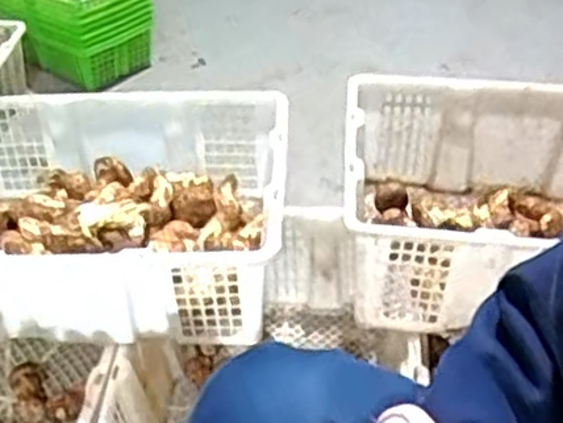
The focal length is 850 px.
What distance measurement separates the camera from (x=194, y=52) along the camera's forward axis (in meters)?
2.051

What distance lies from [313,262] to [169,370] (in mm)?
269

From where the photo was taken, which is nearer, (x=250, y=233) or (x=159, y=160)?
(x=250, y=233)

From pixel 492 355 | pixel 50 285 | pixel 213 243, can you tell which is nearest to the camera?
pixel 492 355

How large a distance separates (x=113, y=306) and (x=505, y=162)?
60.8 cm

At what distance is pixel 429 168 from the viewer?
124.0 centimetres

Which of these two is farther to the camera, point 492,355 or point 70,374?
point 70,374

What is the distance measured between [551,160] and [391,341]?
1.137 ft

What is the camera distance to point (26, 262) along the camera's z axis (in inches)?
36.88

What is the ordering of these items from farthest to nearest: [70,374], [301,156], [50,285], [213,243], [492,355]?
1. [301,156]
2. [70,374]
3. [213,243]
4. [50,285]
5. [492,355]

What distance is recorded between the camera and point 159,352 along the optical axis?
119.5 centimetres

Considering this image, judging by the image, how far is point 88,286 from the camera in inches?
38.02

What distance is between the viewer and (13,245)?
3.630ft

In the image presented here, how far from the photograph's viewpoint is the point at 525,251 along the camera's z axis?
0.908 meters

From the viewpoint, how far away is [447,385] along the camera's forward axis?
1.364 feet

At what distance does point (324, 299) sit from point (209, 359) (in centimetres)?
20.5

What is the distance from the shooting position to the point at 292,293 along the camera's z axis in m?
1.305

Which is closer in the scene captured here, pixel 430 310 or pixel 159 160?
pixel 430 310

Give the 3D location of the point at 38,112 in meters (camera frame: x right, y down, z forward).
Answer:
(-0.347, -0.141, 1.197)

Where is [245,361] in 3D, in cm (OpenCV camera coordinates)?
(-2.4, 9.8, 55.4)

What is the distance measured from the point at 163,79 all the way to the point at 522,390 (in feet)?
5.517

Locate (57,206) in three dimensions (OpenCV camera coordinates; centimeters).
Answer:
(-30.4, -0.7, 113.5)

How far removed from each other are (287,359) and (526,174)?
31.46 inches
